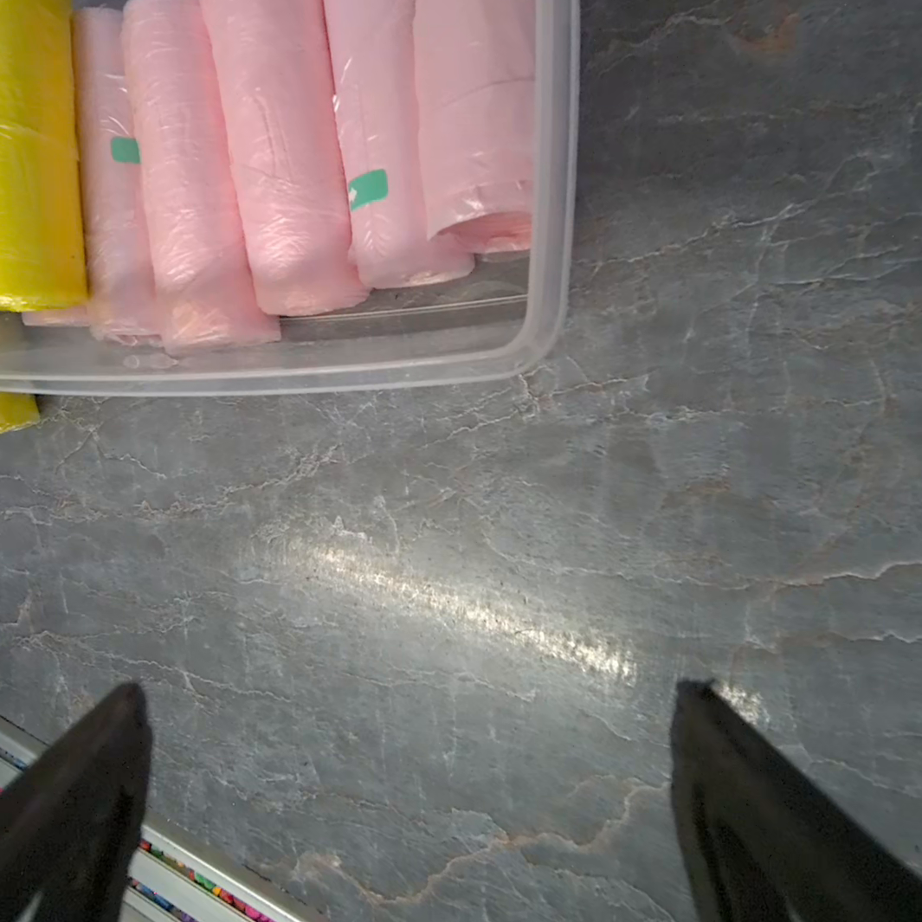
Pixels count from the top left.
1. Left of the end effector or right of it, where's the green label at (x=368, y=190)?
Left
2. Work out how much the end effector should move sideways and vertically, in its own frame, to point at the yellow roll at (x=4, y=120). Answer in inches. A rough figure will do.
6 inches left and 3 inches up
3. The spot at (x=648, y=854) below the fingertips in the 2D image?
Yes
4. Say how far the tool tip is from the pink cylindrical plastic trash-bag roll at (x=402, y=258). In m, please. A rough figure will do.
0.15 meters
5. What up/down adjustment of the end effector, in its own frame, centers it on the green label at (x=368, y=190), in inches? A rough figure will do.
2 inches up
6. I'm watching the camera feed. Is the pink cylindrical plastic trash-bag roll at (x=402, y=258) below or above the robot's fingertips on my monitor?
Above
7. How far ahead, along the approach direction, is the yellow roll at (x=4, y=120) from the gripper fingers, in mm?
184 millimeters
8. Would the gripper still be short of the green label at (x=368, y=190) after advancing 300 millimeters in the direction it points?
No
